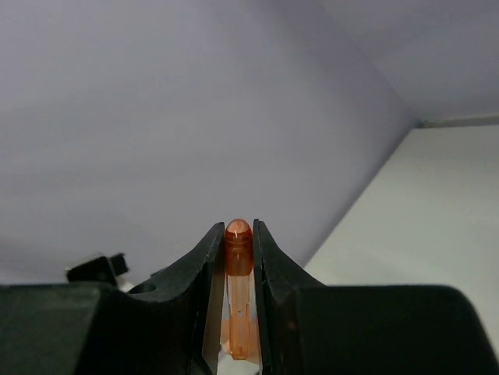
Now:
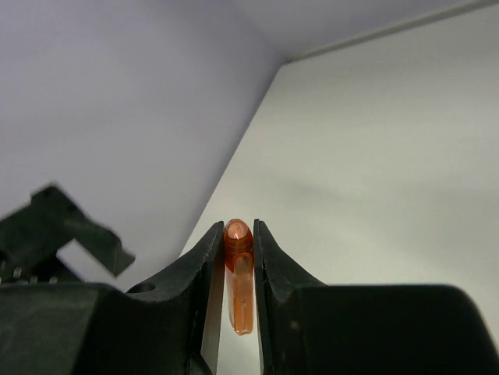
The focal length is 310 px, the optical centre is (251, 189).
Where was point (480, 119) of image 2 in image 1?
out of view
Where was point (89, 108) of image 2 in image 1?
[227, 155]
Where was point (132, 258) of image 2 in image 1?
moved
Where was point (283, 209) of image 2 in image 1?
hidden
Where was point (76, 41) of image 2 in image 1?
[229, 98]
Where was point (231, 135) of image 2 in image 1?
[348, 194]
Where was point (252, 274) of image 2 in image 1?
moved
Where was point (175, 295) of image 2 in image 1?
on the gripper
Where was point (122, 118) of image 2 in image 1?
[252, 166]
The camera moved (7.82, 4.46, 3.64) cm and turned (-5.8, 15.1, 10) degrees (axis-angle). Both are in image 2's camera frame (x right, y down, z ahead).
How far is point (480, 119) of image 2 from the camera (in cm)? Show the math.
Same point in image 1: out of view, so can't triangulate
Depth by eye ≈ 37.8 cm
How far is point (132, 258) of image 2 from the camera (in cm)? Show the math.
Same point in image 1: it moved, so can't triangulate
Depth by eye ≈ 24.3 cm
